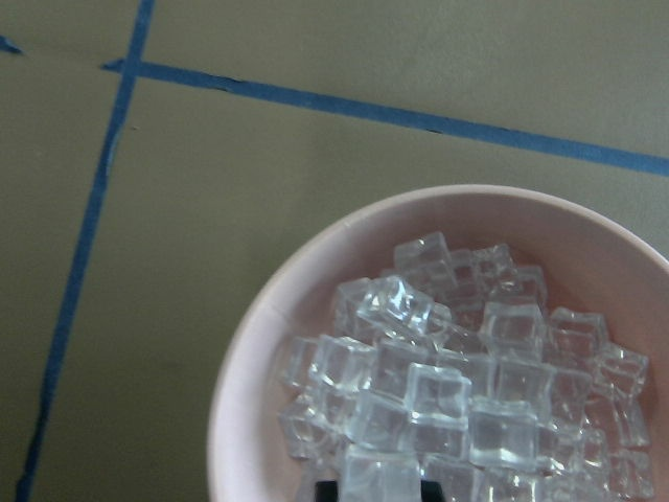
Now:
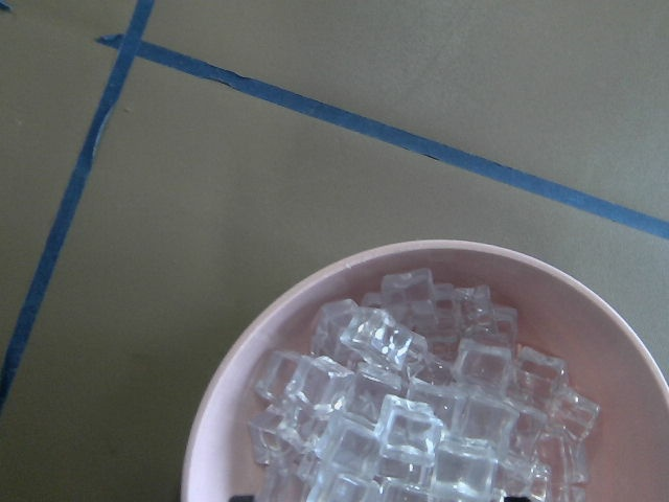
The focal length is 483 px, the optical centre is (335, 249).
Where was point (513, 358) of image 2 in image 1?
[546, 318]
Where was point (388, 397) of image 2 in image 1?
[413, 365]
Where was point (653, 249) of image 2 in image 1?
out of view
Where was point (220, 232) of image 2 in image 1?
[233, 233]
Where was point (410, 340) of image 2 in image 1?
[430, 306]
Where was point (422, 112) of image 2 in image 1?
[419, 88]
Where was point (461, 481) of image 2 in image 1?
[502, 448]
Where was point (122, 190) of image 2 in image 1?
[137, 205]
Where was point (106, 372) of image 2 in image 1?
[137, 385]
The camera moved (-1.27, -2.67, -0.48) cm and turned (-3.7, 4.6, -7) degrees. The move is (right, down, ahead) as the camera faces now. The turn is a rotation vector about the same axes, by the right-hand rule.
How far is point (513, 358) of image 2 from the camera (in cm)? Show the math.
In image 1: (546, 318)
Lens distortion: small
Without the rotation = (546, 318) rotated by (3.7, -4.6, 7) degrees = (492, 307)
Disparity in y = 307 − 358 = -51 px
Pixels from centre = 307 − 249 = 58 px
Depth = (focal length × move down − pixels from centre × move ahead) ÷ disparity = (483 × (-2.67) − 58 × (-0.48)) ÷ (-51) = (-1289.61 − (-27.84)) ÷ (-51) = -1261.77 ÷ (-51) = 24.7 cm
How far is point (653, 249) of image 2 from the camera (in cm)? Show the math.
In image 1: out of view, so can't triangulate
Estimated depth ≈ 29.2 cm
